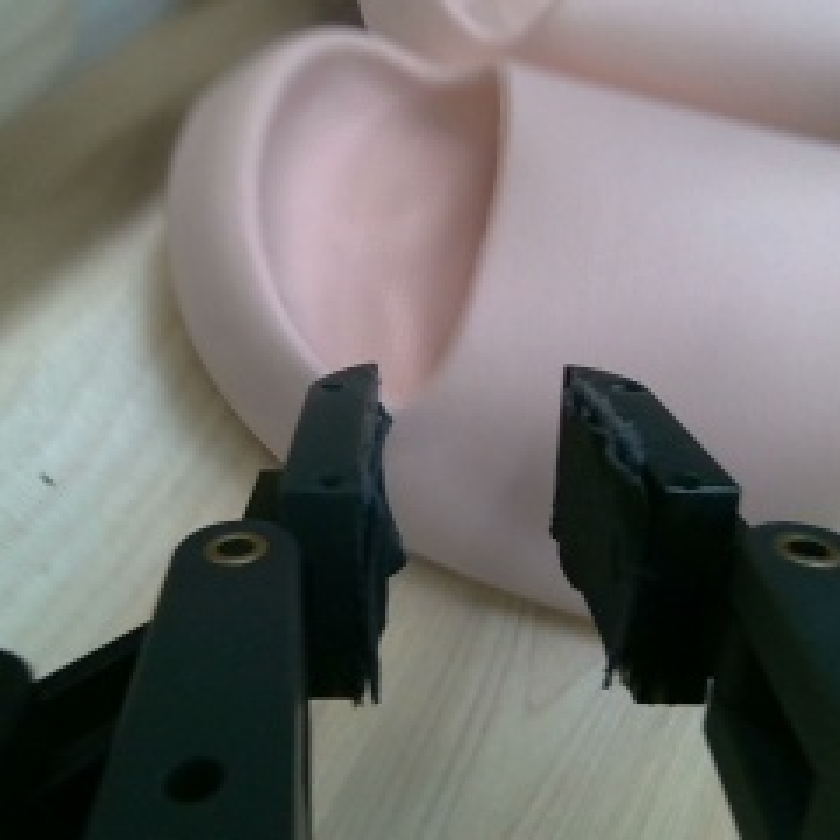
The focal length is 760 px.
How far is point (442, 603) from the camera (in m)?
0.167
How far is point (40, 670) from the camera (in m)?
0.135
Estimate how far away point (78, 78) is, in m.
0.181
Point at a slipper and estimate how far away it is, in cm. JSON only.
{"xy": [502, 222], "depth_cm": 13.5}
